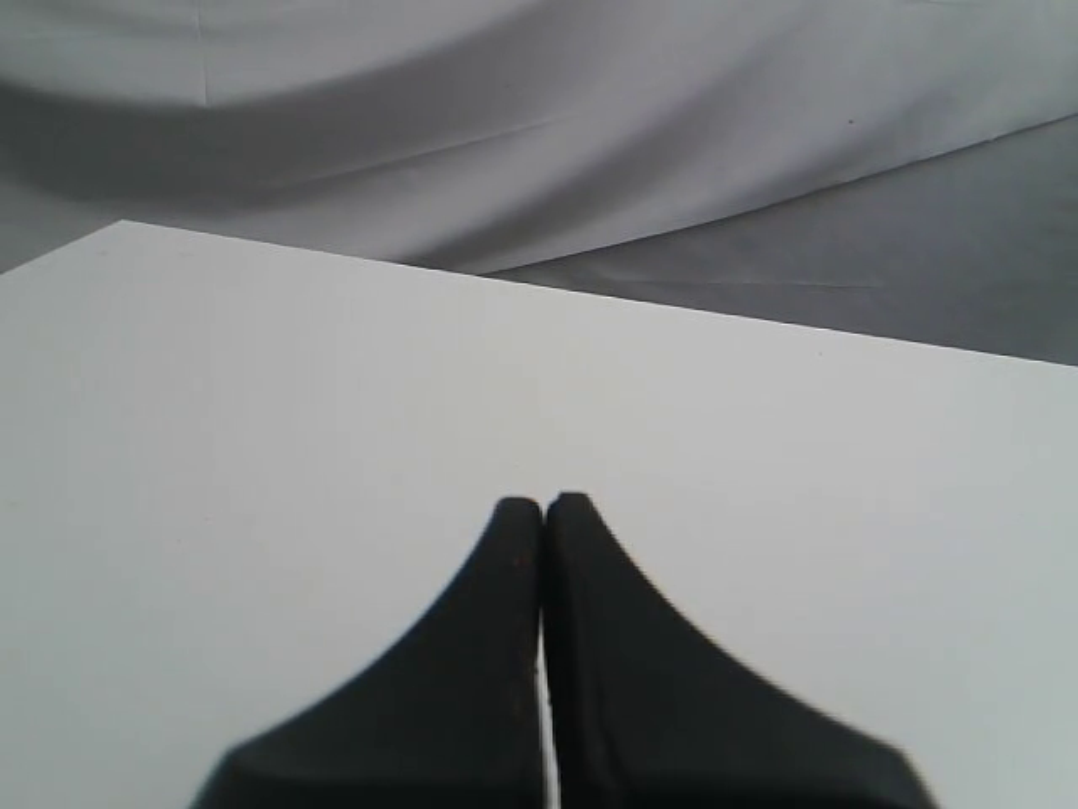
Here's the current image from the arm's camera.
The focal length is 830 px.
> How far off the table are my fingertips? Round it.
I'd estimate 20 centimetres.
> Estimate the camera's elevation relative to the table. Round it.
The camera is at 28 centimetres.
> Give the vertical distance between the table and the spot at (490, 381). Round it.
It's 0 centimetres up.
